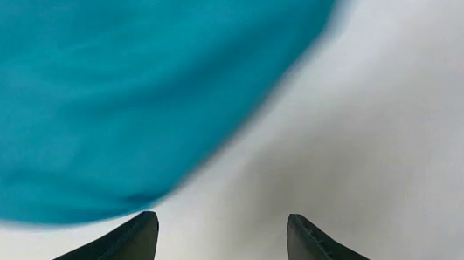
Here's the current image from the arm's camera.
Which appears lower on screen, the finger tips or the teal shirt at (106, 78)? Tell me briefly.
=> In the photo, the finger tips appear lower than the teal shirt at (106, 78).
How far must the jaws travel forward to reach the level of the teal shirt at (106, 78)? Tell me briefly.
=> The teal shirt is 0.126 m ahead.
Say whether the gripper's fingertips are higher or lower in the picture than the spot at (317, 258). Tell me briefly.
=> In the picture, the gripper's fingertips appear higher than the spot at (317, 258).
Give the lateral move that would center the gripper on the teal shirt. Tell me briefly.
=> About 0.085 m left.
